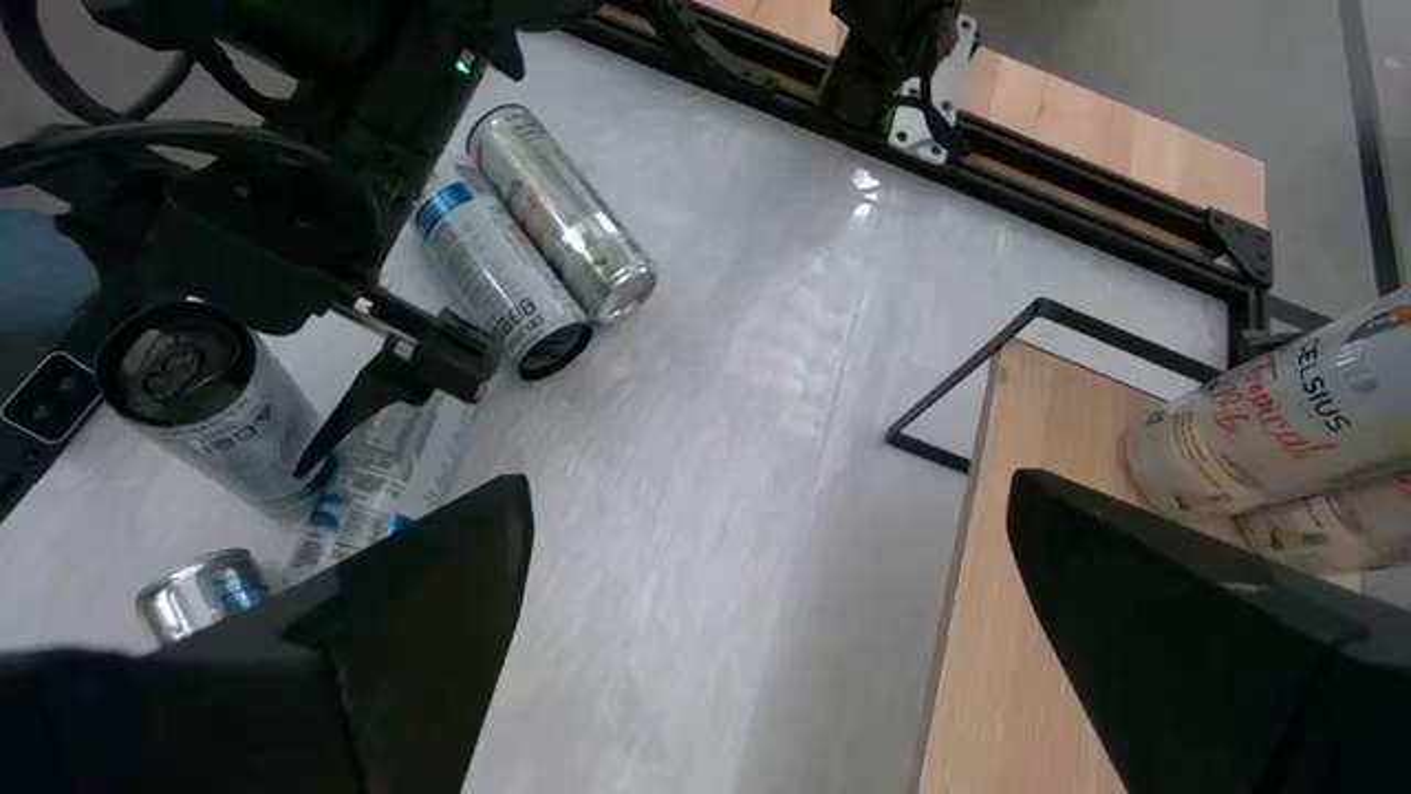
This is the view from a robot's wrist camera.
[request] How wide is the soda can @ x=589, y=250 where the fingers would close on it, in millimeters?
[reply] 52 mm
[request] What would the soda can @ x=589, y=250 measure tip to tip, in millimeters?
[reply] 164 mm
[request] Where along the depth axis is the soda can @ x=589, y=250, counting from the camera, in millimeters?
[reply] 450 mm
